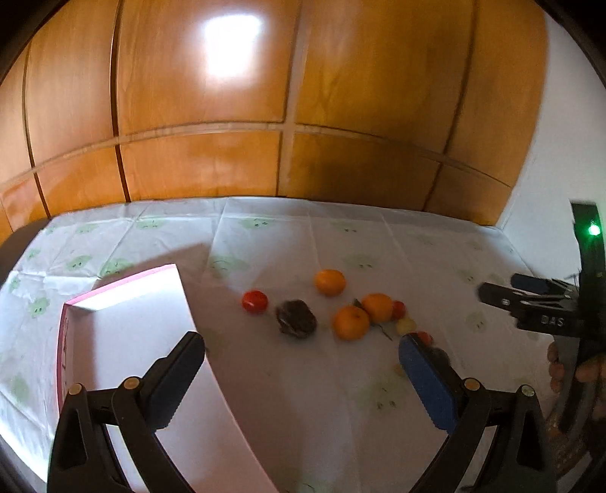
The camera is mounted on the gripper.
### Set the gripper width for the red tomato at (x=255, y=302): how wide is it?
Just about 3.0 cm.

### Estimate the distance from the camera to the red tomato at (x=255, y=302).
Roughly 24.9 cm from the viewpoint.

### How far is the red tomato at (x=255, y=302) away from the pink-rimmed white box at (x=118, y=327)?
Somewhere around 17.6 cm.

